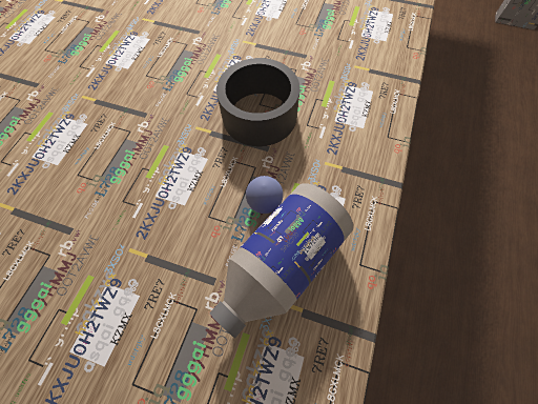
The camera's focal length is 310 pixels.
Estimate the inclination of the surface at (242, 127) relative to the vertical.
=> 0°
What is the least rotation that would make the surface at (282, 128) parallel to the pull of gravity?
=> 0°
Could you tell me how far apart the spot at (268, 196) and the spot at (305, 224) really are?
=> 62 mm
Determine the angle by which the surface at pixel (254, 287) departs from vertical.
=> 53°
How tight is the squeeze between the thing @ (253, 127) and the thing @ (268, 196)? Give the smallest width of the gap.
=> 56 mm
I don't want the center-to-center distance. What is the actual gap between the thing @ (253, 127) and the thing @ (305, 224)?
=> 83 mm
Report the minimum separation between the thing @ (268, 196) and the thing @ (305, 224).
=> 7 mm
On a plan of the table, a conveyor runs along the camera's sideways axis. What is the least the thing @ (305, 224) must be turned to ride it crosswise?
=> 43°
